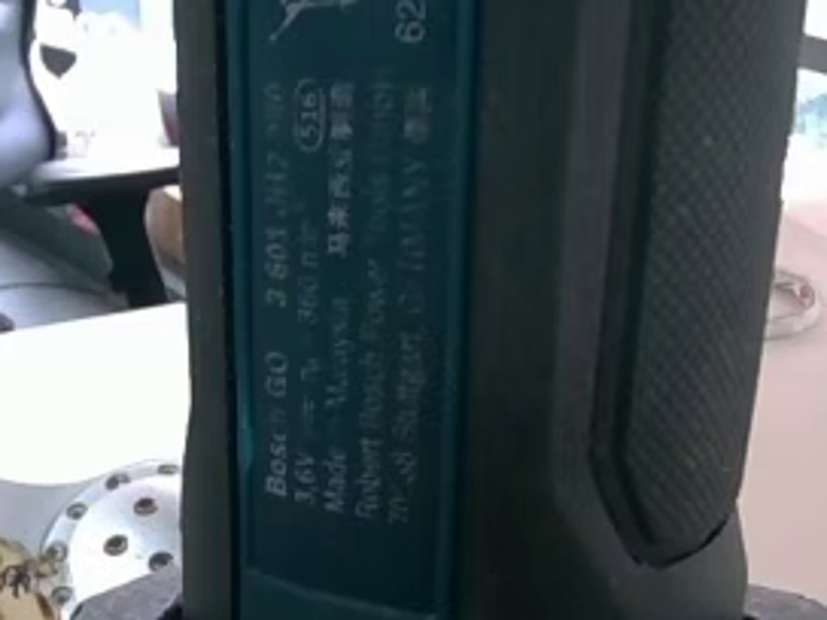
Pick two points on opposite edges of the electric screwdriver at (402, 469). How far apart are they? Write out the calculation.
True size ≈ 3.3 cm
Opposite edges: (190, 469), (740, 469)
Apparent size = 740 − 190 = 550 px
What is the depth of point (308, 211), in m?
0.064
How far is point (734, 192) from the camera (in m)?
0.065
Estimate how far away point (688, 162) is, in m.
0.063
